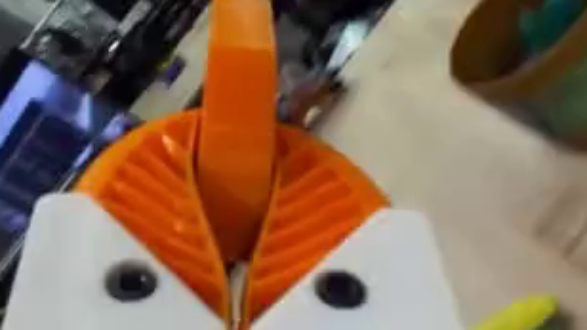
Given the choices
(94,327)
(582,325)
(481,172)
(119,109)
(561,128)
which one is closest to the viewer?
(94,327)

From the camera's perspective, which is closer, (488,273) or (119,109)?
(488,273)

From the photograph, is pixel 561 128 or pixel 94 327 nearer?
pixel 94 327

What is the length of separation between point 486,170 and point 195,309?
1.776 feet

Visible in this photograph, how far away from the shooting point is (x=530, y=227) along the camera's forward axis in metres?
0.557

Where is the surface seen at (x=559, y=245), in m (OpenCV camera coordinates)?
(0.185, 0.055, 0.525)

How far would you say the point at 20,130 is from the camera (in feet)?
5.192

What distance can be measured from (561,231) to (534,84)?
112 millimetres

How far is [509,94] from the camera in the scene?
0.505 m

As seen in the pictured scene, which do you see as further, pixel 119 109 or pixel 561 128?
pixel 119 109

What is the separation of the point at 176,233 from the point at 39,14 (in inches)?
227.27

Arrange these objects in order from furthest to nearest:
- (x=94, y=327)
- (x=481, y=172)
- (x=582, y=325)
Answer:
(x=481, y=172)
(x=582, y=325)
(x=94, y=327)

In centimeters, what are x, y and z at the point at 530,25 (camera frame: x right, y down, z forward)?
(18.4, -11.0, 56.1)

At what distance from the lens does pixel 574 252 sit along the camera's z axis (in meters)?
0.511

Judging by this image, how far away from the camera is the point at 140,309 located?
0.429 ft

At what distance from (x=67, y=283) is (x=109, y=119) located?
151.2 centimetres

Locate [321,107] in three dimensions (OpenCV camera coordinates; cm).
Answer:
(3.9, -8.5, 102.7)

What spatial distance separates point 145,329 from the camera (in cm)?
12.6

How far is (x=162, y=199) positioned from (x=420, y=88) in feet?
2.288

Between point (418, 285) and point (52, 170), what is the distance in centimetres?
161.4

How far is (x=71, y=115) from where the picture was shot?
1.545 m

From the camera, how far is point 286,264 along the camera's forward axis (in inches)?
5.99

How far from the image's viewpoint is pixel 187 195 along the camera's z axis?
164 mm
